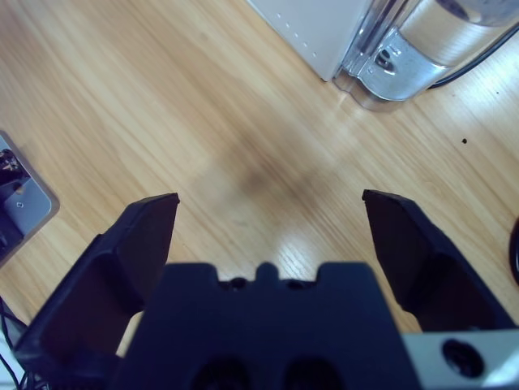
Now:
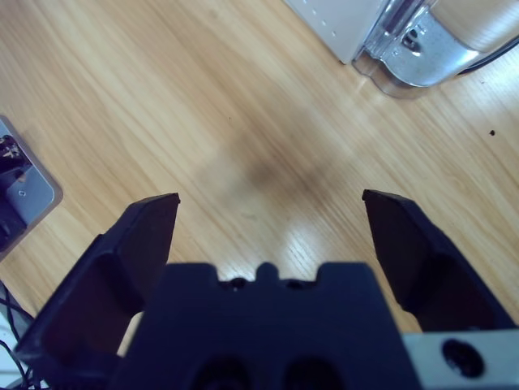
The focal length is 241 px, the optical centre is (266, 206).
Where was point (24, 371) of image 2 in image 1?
[18, 382]
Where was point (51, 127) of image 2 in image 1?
[49, 141]
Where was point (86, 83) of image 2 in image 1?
[84, 100]
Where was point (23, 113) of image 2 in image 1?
[22, 128]
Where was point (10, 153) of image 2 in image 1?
[10, 166]
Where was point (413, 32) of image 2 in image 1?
[385, 52]
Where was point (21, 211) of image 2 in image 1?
[18, 222]
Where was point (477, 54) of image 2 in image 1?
[444, 68]
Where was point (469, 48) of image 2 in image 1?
[436, 63]
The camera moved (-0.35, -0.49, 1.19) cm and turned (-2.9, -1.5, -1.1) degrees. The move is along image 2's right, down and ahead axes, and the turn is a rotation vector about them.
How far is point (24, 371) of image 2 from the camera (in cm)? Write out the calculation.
In image 1: (18, 382)
Lens distortion: too large to triangulate
Estimated depth ≈ 22.0 cm
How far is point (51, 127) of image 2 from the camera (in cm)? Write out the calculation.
In image 1: (49, 141)
Lens distortion: small
Corrected for the turn = (49, 141) rotated by (2.9, 1.5, 1.1) degrees = (58, 125)
Disparity in x = 58 - 51 = 7 px, too small to triangulate
Estimated depth ≈ 21.8 cm
